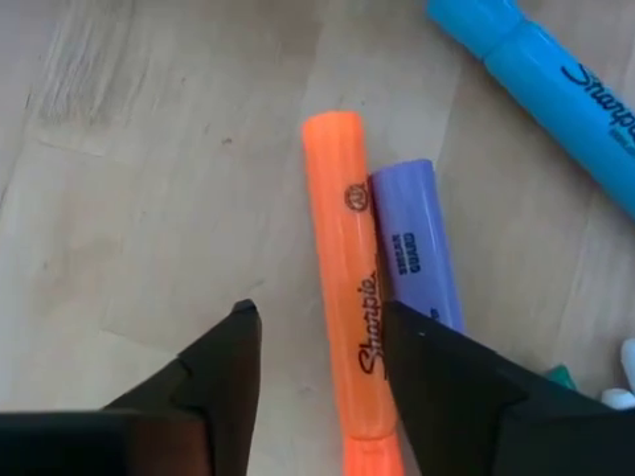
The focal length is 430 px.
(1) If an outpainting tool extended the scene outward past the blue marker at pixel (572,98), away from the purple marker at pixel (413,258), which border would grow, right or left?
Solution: Right
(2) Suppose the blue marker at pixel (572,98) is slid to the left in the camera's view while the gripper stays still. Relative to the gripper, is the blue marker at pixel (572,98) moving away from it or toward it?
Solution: Toward it
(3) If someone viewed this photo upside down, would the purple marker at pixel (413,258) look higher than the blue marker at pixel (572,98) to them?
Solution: Yes
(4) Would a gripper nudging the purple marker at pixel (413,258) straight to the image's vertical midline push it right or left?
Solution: Left
